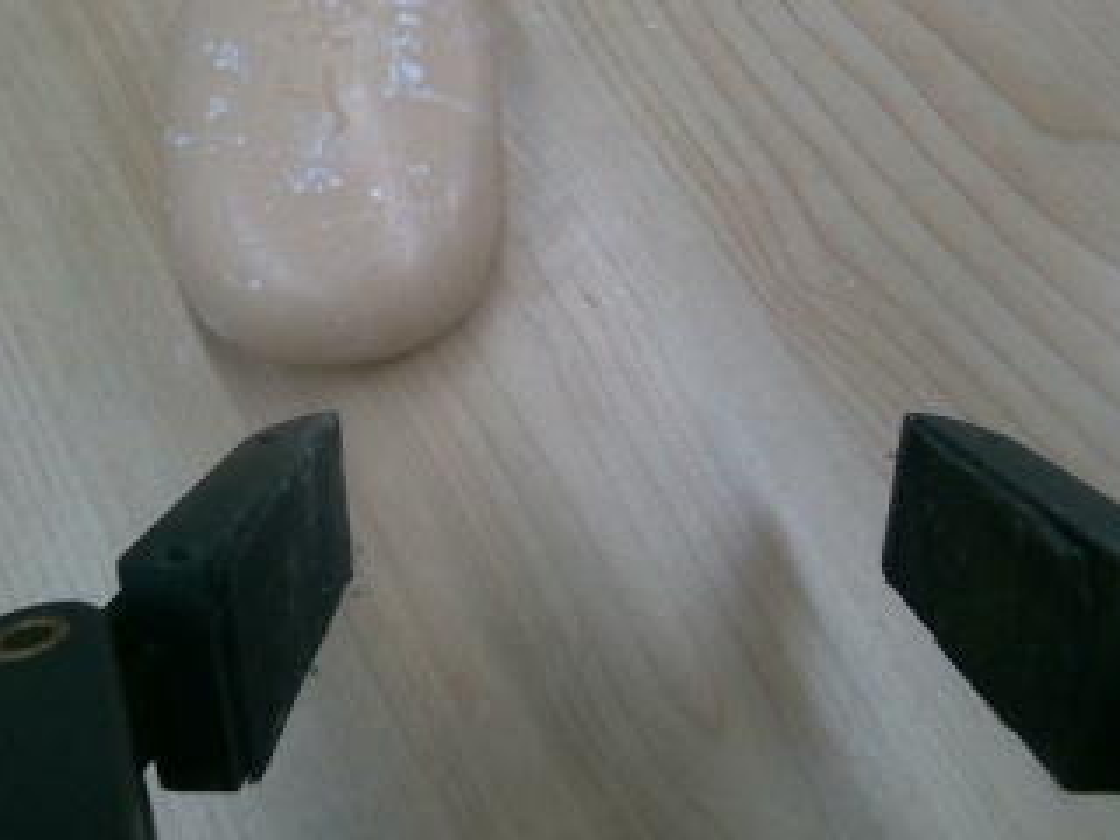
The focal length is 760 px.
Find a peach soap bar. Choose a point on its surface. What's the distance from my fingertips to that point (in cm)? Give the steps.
Where the fingertips would meet: at (619, 463), depth ≈ 11.2 cm
Peach soap bar: at (330, 138), depth ≈ 11.8 cm
Forward = object depth - fingertip depth = 11.8 - 11.2 = 0.6 cm
Right of the fingertips ≈ -4.4 cm
Down from the fingertips ≈ -5.0 cm
Total distance = √(forward² + right² + down²) = √(0.6² + (-4.4)² + (-5.0)²) = 6.7 cm
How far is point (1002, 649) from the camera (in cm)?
7.8
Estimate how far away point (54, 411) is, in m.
0.134
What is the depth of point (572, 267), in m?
0.143
